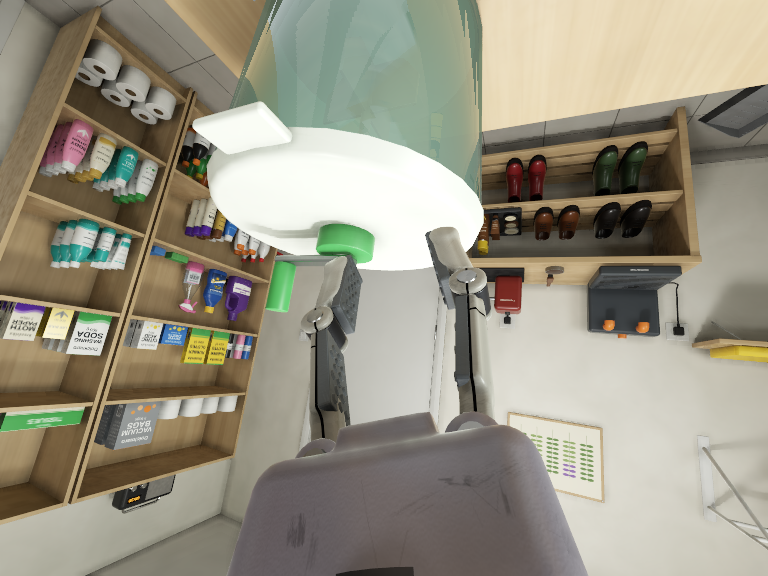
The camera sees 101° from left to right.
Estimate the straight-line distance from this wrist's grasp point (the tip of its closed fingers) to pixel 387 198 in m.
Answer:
0.133

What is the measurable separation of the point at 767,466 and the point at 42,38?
3.512 metres

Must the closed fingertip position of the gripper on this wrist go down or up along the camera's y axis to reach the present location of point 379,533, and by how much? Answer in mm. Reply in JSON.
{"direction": "down", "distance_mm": 41}

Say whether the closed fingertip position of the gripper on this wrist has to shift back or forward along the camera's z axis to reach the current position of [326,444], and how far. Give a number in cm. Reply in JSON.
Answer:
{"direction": "back", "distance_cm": 5.9}

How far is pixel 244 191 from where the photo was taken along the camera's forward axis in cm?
26.4

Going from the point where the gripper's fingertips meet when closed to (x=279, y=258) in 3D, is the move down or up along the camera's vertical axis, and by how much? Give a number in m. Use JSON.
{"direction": "up", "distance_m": 0.028}

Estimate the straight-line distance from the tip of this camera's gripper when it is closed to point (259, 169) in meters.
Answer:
0.158

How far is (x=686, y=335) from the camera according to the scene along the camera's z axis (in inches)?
58.01

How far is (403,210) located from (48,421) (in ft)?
5.511

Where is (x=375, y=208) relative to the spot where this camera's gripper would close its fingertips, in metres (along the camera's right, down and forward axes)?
(-0.011, -0.062, 0.135)

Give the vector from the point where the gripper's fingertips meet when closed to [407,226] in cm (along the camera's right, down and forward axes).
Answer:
(1.8, -5.3, 16.3)

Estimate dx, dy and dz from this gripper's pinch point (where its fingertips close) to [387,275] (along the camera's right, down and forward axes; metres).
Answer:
(0.020, -0.081, 2.034)

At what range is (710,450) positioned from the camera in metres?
1.355

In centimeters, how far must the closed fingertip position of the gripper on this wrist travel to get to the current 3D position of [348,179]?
12.5

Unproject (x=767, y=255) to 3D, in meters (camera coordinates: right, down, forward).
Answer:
(1.755, -0.149, 1.440)

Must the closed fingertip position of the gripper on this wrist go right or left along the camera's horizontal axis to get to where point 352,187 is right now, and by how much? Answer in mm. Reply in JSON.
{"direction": "left", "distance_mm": 27}

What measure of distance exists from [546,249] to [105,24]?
234.4 cm

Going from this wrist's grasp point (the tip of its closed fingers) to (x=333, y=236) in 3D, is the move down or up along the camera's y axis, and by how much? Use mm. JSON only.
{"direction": "up", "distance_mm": 45}

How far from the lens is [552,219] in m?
1.600

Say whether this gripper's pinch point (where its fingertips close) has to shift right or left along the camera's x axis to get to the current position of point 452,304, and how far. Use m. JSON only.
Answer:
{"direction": "right", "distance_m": 0.021}
